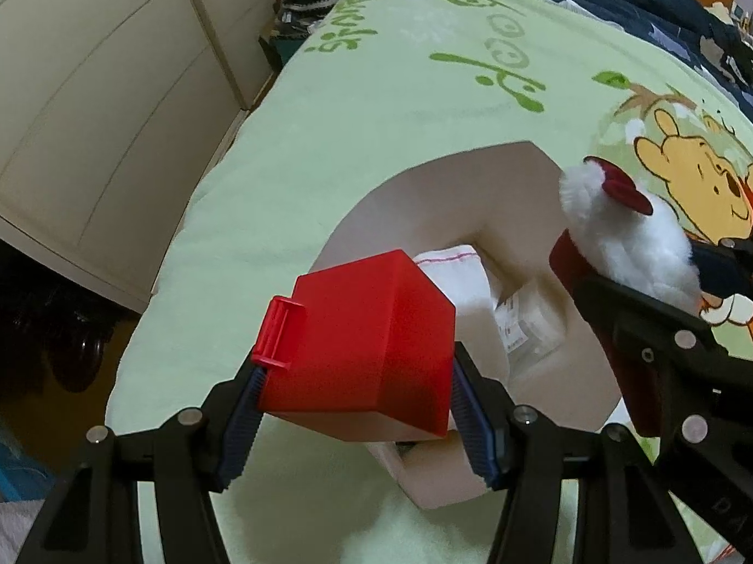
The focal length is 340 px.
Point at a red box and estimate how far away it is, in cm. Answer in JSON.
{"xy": [361, 350], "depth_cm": 8.3}
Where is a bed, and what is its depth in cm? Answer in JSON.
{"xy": [367, 114], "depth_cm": 40.7}
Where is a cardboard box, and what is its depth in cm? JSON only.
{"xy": [444, 202], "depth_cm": 20.7}
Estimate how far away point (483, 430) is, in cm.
7.1
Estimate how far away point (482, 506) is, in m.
0.23
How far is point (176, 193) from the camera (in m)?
1.00
